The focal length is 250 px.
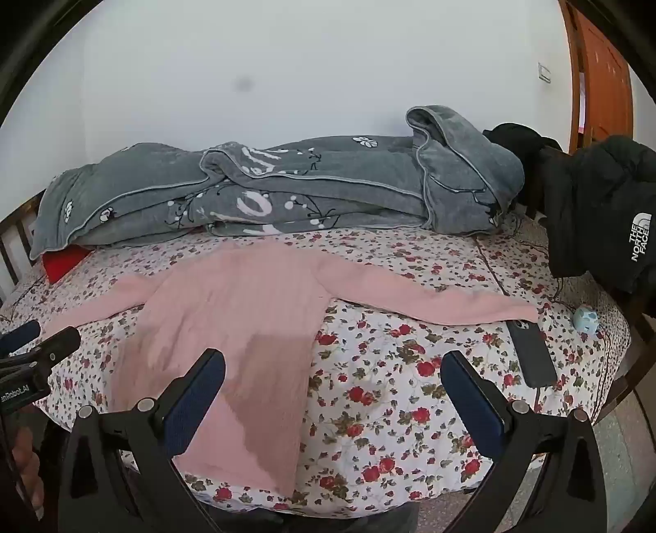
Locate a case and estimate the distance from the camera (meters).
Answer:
(533,353), 0.284 meters

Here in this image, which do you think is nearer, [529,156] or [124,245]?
[529,156]

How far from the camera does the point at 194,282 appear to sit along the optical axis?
1.521ft

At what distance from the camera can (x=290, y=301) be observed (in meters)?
0.408

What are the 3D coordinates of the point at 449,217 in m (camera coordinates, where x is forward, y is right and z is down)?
(0.590, 0.298, -0.155)

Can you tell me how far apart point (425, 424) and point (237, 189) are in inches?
25.68

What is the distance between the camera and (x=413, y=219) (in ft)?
2.114

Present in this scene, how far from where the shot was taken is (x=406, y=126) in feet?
2.593

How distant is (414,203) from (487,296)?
1.055ft

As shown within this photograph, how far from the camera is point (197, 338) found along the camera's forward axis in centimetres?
34.2

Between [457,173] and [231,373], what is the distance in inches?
25.55

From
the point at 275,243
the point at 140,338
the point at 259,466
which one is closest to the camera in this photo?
the point at 259,466

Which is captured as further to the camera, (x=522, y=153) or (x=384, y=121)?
(x=384, y=121)

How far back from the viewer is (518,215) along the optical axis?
0.648 metres

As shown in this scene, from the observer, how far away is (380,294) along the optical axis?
0.412 m

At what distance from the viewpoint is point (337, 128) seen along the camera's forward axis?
31.15 inches

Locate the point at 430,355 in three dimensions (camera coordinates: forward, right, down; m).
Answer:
(0.305, 0.127, 0.102)

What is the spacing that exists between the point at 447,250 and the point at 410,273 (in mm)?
152
